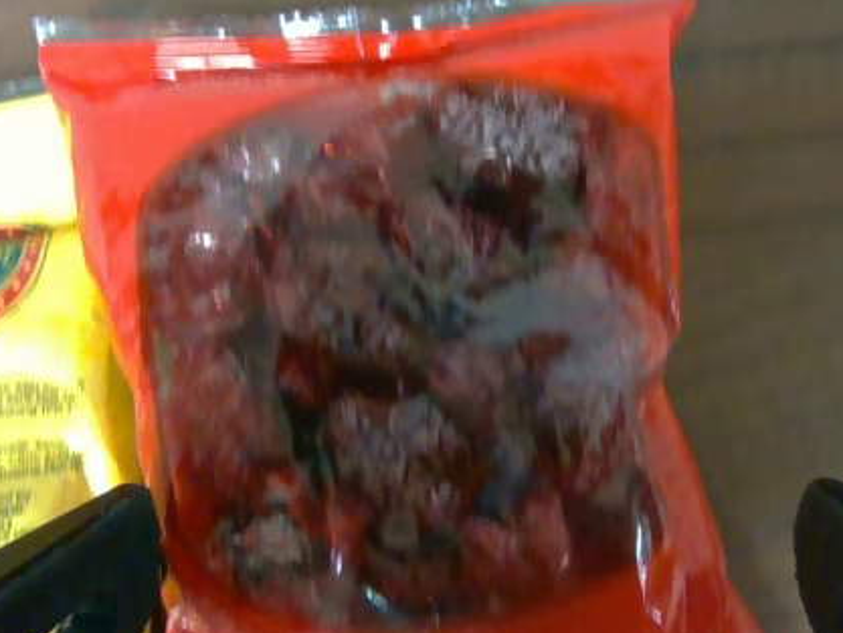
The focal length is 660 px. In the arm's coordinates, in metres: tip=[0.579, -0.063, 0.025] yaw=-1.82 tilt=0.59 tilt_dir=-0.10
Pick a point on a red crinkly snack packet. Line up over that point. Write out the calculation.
Red crinkly snack packet: at (413, 338)
Spot straight below the gripper: (465, 535)
Error right in the picture ≈ -0.008 m
Error up in the picture ≈ 0.028 m
Picture right, in the arm's axes = (cos(yaw), sin(yaw)) = (cos(-1.82), sin(-1.82)) = (-0.247, -0.969)
Picture up, in the arm's axes = (-sin(yaw), cos(yaw)) = (0.969, -0.247)
Move = error right * picture right + error up * picture up = -0.008 * (-0.247, -0.969) + 0.028 * (0.969, -0.247) = (0.029, 0.001) m
New position = tip + move = (0.579, -0.063) + (0.029, 0.001) = (0.608, -0.062) m
Length of the move = sqrt(0.029^2 + 0.001^2) = 0.029 m
Lined up before moving (within 0.02 m)? 0.029 >= 0.02, so no
